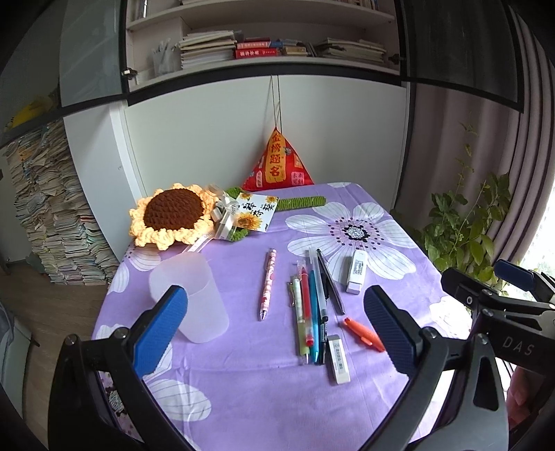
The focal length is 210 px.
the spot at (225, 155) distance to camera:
66.3 cm.
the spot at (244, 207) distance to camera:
42.5 cm.
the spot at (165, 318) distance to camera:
8.4 cm.
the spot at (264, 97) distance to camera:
57.5 cm.
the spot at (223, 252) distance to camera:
36.2 cm.
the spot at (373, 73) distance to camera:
57.9 cm.
